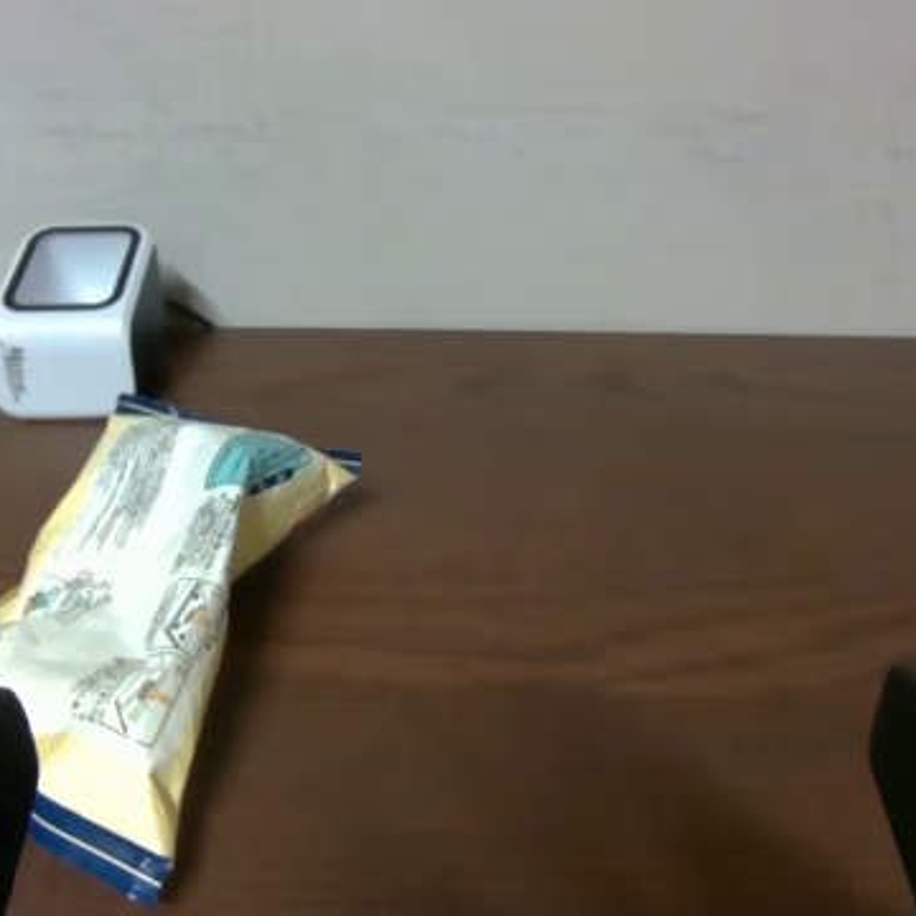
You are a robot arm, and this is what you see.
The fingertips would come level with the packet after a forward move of 8.7 inches.
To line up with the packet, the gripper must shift left.
